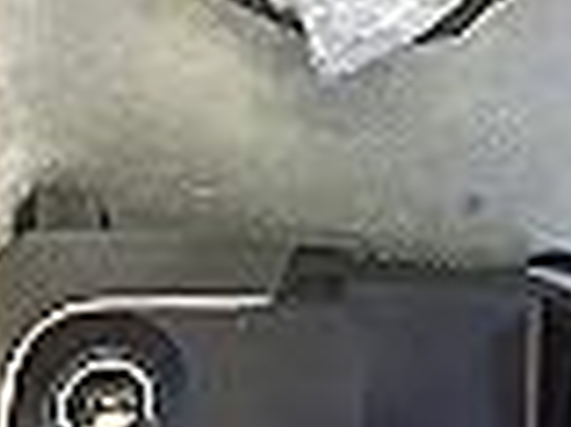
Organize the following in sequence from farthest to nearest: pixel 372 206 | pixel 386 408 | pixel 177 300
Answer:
pixel 372 206 → pixel 386 408 → pixel 177 300

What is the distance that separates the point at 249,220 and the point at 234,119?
0.107 metres

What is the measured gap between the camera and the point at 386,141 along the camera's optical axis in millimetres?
737

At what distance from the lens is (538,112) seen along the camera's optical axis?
2.673ft

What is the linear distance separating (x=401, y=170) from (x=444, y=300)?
0.248 metres

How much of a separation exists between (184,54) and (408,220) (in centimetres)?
32.0

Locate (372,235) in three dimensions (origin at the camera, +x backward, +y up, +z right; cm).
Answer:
(-75.2, -2.5, 9.8)

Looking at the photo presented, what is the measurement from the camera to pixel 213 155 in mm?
663

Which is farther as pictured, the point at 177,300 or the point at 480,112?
the point at 480,112

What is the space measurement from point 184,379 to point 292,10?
0.397 metres

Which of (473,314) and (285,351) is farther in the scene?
(473,314)

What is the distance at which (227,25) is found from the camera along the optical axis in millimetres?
645

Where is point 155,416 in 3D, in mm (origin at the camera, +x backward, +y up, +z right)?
(-388, -120, -77)

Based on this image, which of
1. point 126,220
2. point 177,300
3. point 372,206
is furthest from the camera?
point 372,206

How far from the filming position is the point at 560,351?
1.771 ft

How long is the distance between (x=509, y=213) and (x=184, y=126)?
0.429 meters

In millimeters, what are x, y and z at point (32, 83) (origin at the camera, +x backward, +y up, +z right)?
(-593, 119, -232)

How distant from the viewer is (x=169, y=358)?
38.8 centimetres

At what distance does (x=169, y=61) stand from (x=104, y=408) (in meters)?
0.371

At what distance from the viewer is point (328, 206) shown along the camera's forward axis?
723 mm

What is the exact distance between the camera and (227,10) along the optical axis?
64.2 centimetres

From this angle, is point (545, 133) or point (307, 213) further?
point (545, 133)

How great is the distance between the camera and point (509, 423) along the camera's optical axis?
54.4 cm
